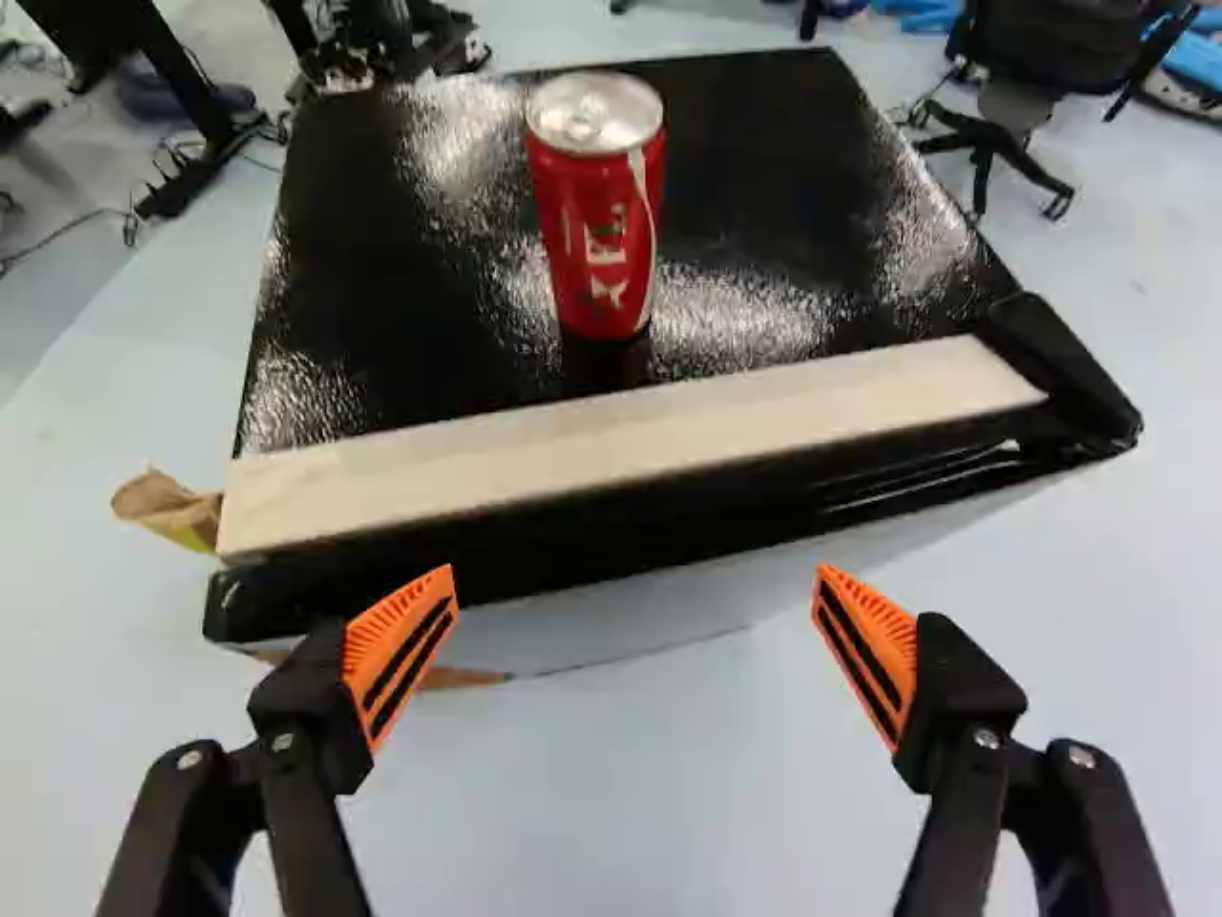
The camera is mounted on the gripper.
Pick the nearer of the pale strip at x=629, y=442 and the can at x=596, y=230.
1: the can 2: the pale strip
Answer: 1
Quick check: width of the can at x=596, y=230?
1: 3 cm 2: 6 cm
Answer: 2
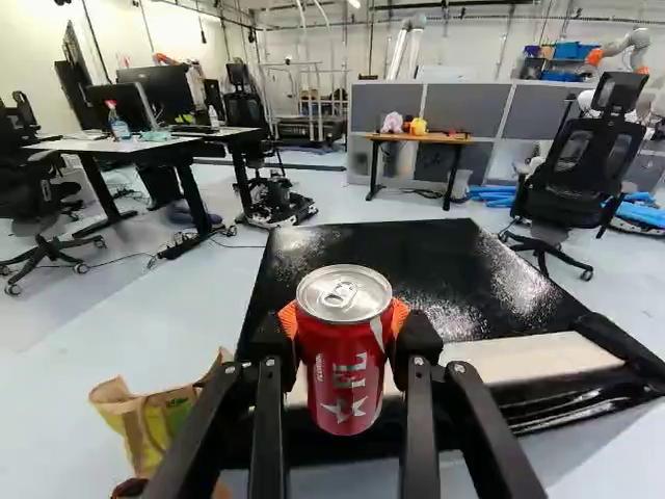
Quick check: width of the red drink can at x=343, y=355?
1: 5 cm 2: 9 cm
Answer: 1
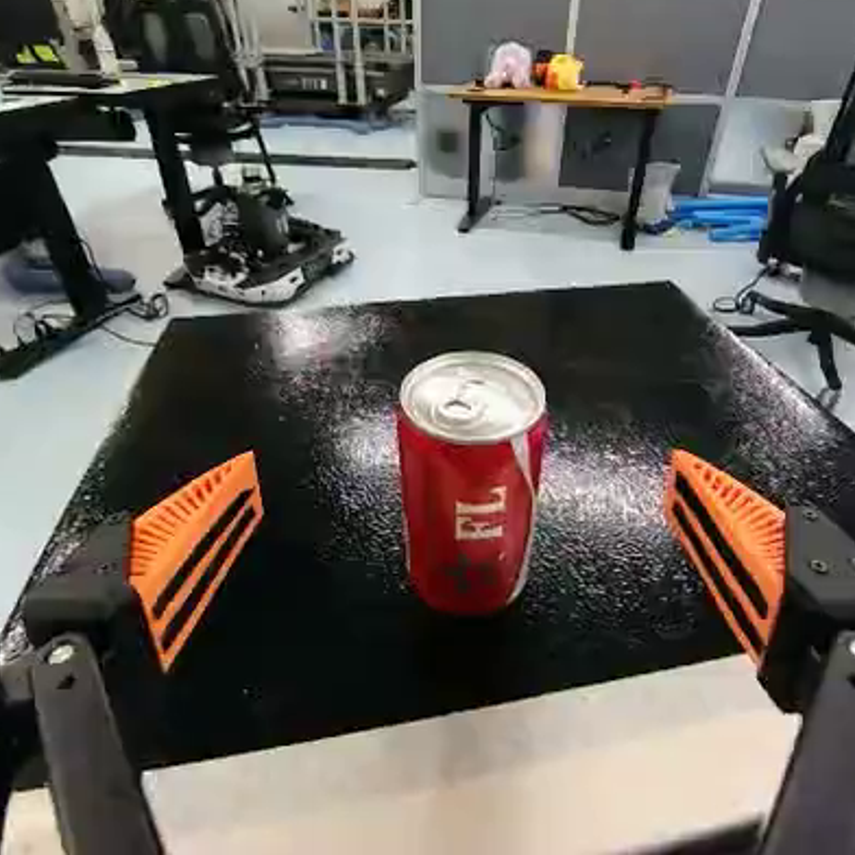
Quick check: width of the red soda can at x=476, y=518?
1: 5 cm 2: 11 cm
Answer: 1
